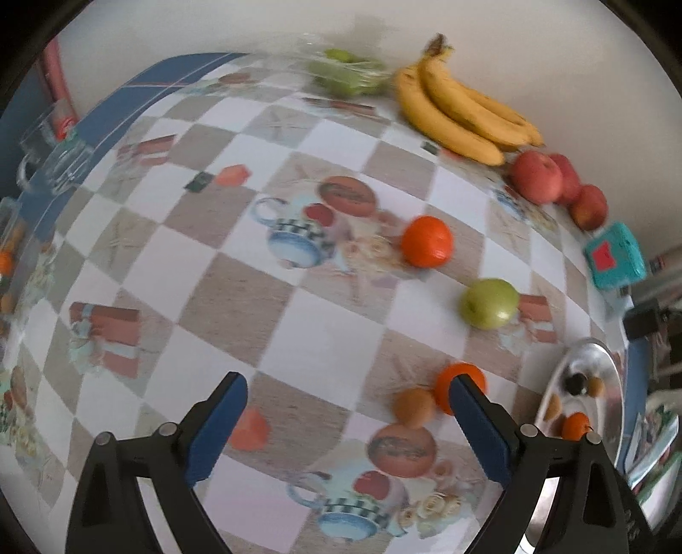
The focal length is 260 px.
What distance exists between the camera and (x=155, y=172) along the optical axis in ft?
0.617

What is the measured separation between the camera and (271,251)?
0.604ft

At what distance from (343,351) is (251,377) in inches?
2.47

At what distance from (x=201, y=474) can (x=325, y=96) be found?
0.378 m

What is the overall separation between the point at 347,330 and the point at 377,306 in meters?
0.028

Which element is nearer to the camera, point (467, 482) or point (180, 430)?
point (180, 430)

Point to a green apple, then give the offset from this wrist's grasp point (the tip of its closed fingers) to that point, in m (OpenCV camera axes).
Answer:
(489, 303), offset (0.101, -0.032, 0.034)

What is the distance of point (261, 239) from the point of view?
18.5 centimetres

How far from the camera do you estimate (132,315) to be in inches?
5.83

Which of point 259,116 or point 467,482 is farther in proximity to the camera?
point 259,116

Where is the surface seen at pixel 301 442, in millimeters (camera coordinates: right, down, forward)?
(-28, 90, 146)

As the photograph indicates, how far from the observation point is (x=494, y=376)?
183 mm

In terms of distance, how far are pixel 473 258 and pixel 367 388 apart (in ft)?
0.480

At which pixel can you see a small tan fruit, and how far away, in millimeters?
(413,407), 146 millimeters

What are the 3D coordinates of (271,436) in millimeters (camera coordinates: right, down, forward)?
(-46, 86, 144)

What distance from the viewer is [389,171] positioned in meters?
0.227

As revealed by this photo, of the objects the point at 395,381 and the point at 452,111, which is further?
the point at 452,111

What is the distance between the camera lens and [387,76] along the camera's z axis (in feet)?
0.756

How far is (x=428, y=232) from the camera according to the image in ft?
0.569
